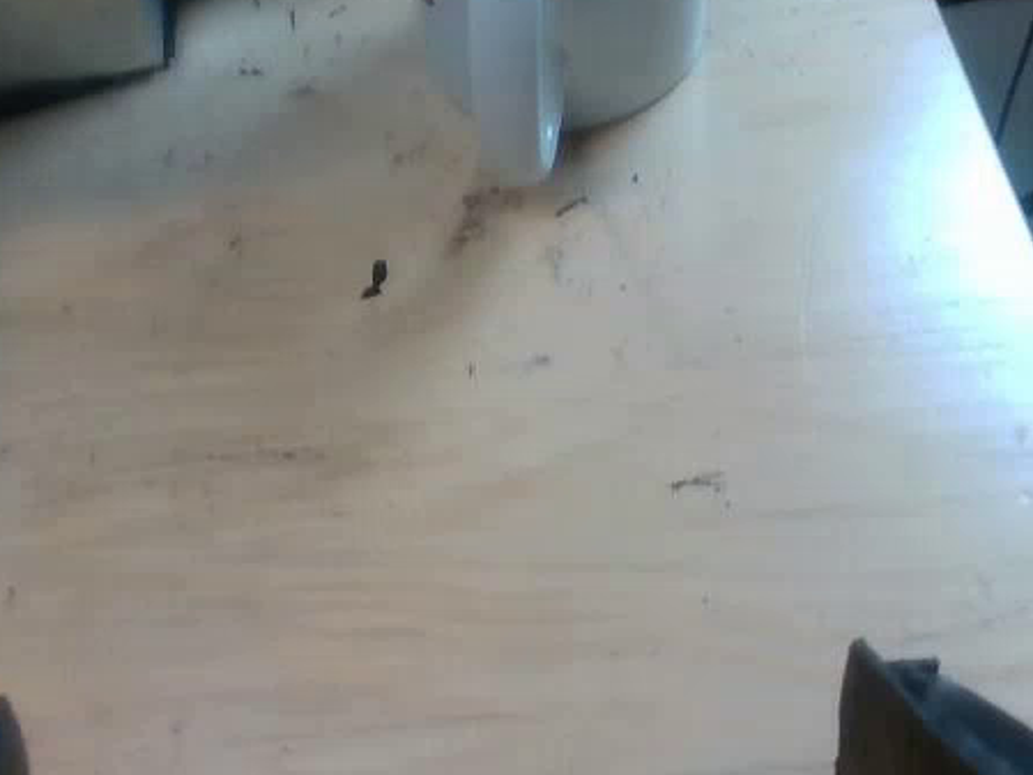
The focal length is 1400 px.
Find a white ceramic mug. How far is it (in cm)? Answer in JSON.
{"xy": [560, 31], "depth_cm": 35.6}
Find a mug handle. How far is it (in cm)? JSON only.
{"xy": [514, 19], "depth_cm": 31.6}
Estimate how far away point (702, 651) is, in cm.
29.8
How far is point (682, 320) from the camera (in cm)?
34.8
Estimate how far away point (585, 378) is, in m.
0.34
